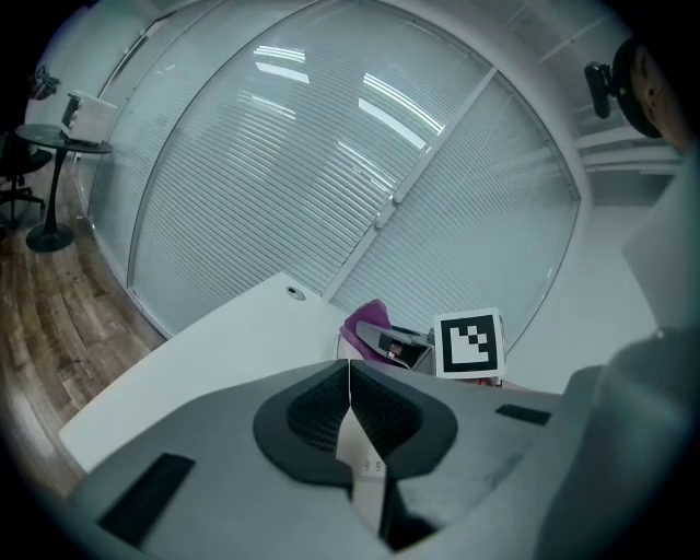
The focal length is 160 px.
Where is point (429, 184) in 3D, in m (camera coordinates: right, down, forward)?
(0.286, -0.349, 0.527)

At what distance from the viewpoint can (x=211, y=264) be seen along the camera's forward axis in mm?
553

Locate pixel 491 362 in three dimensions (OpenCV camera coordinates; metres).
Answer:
(0.129, 0.077, 0.116)

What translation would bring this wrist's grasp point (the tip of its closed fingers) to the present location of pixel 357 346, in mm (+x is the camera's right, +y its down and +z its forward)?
(1, 51, 135)

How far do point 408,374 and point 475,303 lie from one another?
2.551 feet

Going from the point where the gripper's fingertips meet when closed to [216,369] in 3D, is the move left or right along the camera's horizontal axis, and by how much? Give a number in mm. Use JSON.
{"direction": "left", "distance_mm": 182}

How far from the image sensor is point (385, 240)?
1.882 feet

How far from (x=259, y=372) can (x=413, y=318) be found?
59.7cm

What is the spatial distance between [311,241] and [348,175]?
0.851 feet

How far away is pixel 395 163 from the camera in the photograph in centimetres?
50.0

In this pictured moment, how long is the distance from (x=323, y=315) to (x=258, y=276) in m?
0.30

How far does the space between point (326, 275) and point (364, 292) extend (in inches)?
6.20

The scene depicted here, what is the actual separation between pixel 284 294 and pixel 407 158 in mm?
615

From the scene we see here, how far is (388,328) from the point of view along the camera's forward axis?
24.1cm

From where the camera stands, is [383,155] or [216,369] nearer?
[216,369]

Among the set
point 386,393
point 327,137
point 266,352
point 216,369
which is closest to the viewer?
point 386,393

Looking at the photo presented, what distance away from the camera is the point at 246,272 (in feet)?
1.86

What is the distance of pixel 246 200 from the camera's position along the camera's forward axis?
0.51 metres

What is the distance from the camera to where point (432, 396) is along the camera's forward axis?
2.28 inches

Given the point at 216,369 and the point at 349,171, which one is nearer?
the point at 216,369

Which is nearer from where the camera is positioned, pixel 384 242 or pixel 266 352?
pixel 266 352

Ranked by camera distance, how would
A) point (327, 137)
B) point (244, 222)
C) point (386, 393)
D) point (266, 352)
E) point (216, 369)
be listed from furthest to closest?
point (244, 222) > point (327, 137) > point (266, 352) > point (216, 369) > point (386, 393)

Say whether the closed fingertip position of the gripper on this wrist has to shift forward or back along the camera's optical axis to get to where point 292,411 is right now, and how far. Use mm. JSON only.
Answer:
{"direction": "back", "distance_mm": 56}

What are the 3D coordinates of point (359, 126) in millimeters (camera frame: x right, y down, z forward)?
(28, -541, 462)

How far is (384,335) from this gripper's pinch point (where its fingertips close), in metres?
0.10

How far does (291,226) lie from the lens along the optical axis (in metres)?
0.54

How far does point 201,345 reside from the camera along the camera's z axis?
0.568 feet
